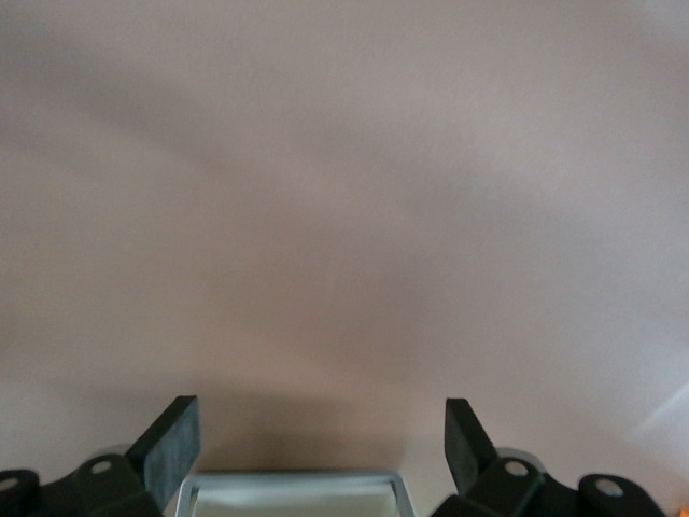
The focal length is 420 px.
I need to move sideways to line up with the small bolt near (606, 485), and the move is 70 millimeters right.
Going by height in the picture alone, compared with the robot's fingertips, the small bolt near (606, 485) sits lower.
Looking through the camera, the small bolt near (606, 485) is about 95 millimeters away.
